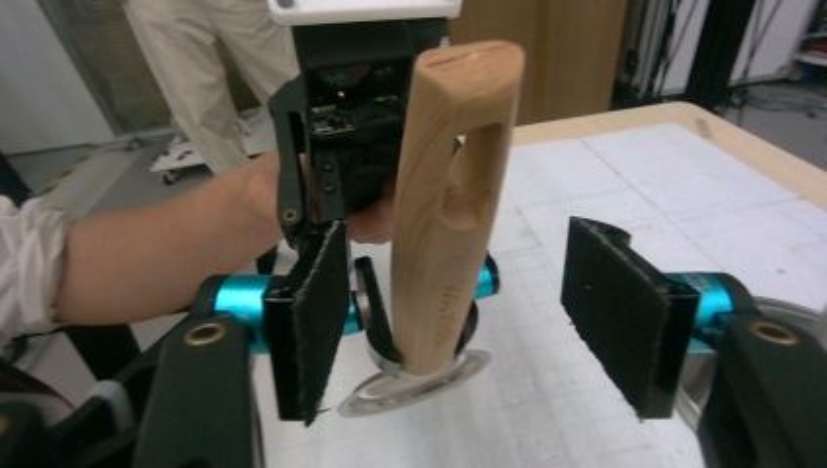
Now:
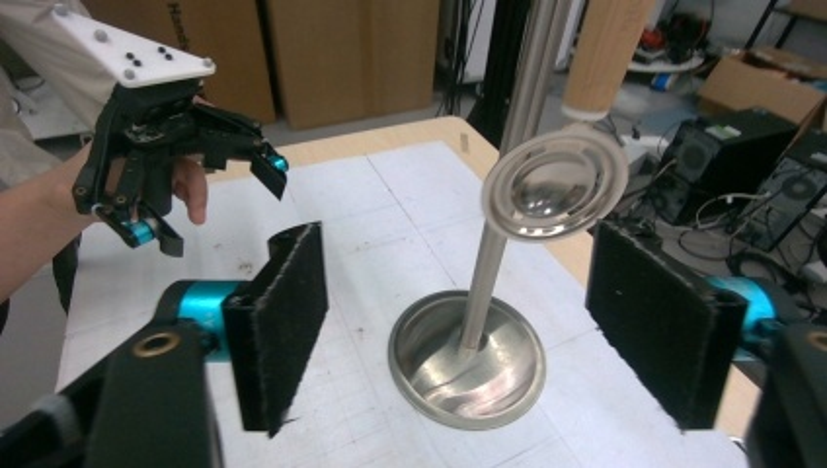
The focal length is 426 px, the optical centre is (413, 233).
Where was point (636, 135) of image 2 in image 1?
out of view
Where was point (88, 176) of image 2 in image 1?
moved
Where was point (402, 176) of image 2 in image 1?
[631, 159]
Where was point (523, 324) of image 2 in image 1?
out of view
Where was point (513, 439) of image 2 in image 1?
out of view
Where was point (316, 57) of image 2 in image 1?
hidden
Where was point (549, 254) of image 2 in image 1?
out of view
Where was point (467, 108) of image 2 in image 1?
hidden
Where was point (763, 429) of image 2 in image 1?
on the gripper
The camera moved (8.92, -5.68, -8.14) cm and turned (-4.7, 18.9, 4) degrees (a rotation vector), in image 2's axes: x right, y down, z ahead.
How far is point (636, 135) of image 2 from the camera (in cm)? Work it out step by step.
In image 1: out of view, so can't triangulate
Estimated depth ≈ 196.2 cm
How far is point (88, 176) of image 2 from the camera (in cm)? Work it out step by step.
In image 1: it moved, so can't triangulate
Estimated depth ≈ 26.8 cm
